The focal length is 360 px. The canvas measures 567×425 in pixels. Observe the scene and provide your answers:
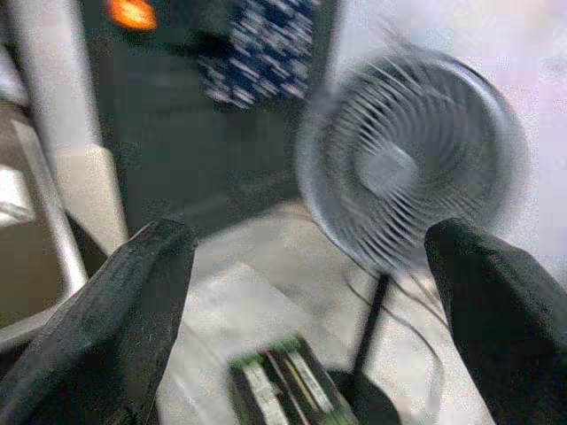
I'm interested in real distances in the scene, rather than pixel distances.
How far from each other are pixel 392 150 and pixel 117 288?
15.08 inches

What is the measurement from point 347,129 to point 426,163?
4.15 inches

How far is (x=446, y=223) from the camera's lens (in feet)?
0.317

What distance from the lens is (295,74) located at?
3.478 ft

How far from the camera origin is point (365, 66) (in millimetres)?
412

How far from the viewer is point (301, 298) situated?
1068mm

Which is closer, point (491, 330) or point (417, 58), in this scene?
point (491, 330)

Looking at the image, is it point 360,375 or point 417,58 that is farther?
point 360,375

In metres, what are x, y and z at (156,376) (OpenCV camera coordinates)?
(-0.027, 0.036, 0.077)

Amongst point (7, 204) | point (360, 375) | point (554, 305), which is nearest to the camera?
point (554, 305)

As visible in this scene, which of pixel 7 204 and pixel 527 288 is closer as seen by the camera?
pixel 527 288

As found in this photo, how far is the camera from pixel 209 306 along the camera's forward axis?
3.335ft

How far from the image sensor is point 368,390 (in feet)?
2.748

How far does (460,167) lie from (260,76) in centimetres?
67.6

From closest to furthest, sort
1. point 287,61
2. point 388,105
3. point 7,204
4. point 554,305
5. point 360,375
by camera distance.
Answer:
point 554,305
point 7,204
point 388,105
point 360,375
point 287,61

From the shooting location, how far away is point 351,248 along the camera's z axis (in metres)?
0.459

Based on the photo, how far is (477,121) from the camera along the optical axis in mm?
359

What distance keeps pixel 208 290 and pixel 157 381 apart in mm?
1026

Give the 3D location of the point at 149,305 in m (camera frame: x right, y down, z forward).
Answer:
(-0.026, 0.019, 0.070)

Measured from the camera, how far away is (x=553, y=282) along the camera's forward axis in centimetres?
6.6

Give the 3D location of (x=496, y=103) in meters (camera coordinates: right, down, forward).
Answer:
(0.207, -0.104, 0.347)

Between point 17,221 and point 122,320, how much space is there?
0.351 m

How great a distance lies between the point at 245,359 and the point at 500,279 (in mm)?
776
